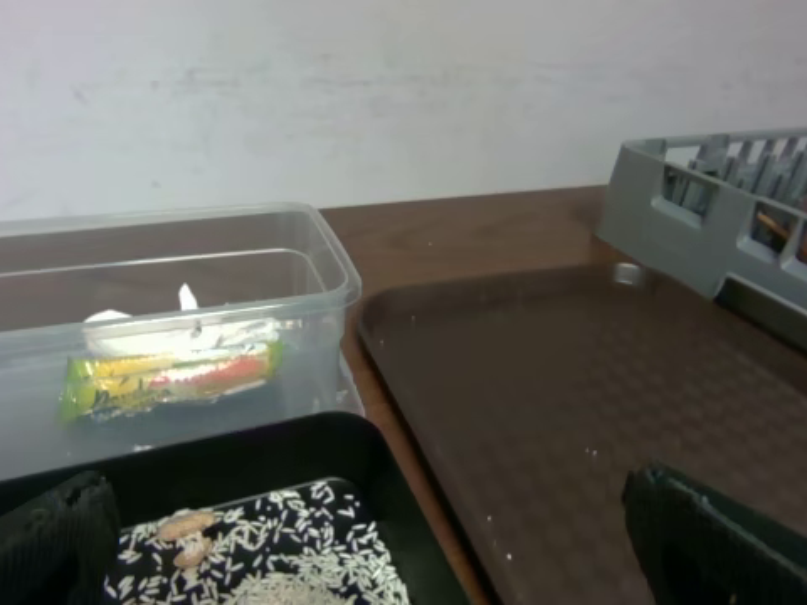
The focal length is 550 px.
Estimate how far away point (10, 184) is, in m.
0.506
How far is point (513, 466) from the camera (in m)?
0.311
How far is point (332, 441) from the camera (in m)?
0.288
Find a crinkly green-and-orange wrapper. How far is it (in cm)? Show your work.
Location: (118, 385)
Edges: (64, 390), (275, 372)
Span in the image = √((275 - 64)² + (390 - 372)²) = 212 px
Physical span ≈ 9.8 cm
Distance from the camera = focal length × physical span / span in the image = 550 × 9.8 / 212 = 25.4 cm
